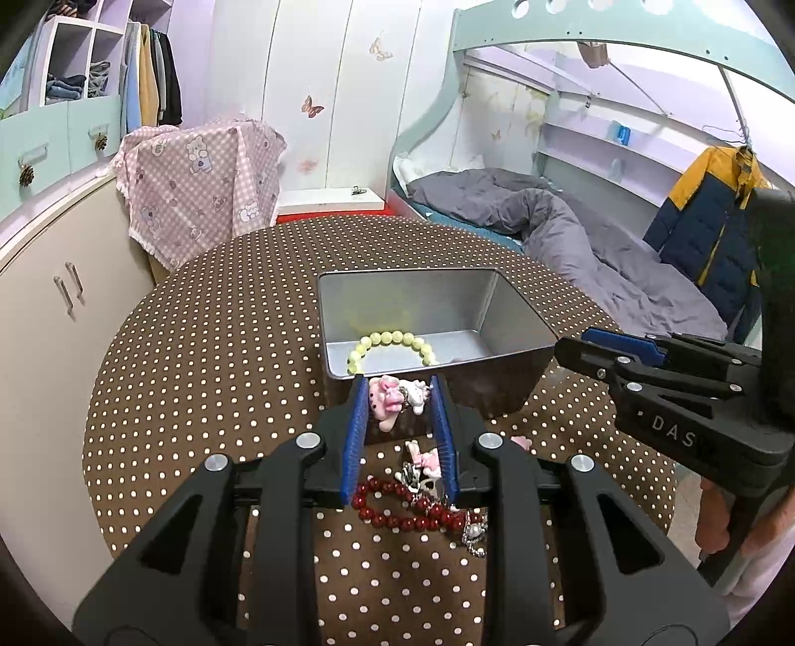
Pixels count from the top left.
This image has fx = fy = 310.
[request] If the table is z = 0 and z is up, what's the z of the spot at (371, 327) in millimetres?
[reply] 16 millimeters.
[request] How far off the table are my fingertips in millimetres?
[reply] 69 millimeters.
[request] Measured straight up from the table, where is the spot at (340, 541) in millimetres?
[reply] 0 millimeters.
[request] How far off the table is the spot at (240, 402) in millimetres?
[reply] 0 millimeters.
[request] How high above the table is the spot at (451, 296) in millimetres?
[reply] 40 millimeters.
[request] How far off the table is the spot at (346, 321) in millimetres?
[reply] 25 millimeters.
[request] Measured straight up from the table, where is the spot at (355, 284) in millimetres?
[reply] 57 millimeters.
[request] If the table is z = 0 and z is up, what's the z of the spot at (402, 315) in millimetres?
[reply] 26 millimeters.
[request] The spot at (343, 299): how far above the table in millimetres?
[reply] 45 millimeters.
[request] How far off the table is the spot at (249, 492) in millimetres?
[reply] 101 millimeters.
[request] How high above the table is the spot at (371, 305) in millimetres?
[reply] 37 millimeters.
